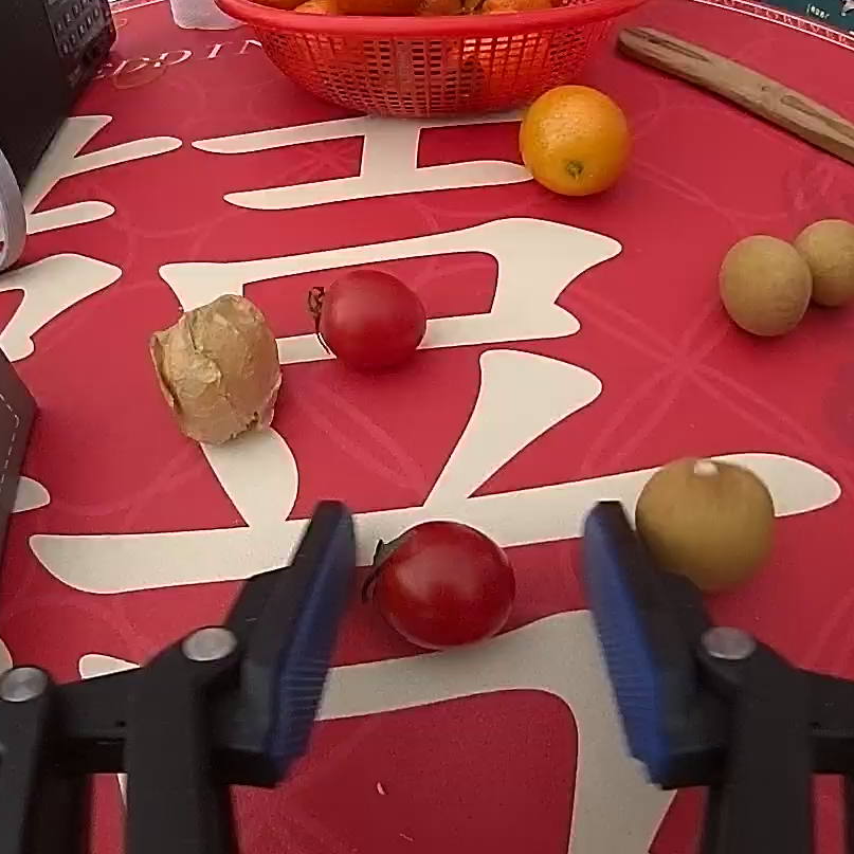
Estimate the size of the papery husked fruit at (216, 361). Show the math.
True size ≈ 2.9 cm
Endpoints: (194, 308), (247, 433)
Size in pixels = √((247 - 194)² + (433 - 308)²) = 136 px
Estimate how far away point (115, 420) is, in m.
0.142
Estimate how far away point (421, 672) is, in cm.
10.9
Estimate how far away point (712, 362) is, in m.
0.156
